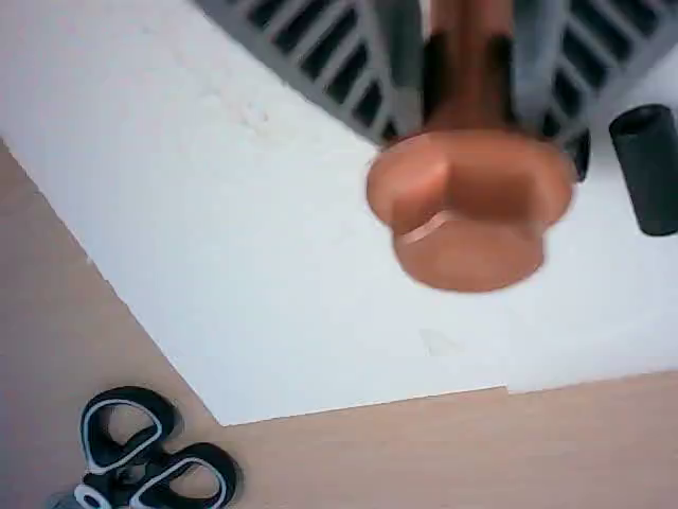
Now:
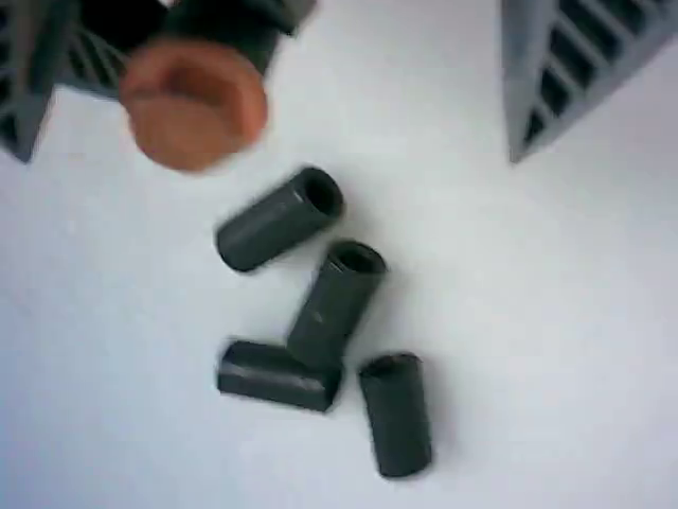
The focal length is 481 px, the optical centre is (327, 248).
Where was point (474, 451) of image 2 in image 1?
out of view
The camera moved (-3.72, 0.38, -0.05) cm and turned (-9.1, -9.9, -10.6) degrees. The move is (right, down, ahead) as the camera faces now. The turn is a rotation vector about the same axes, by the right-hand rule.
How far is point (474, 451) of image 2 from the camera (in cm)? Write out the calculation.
Same point in image 1: out of view, so can't triangulate
Estimated depth ~ 25.0 cm
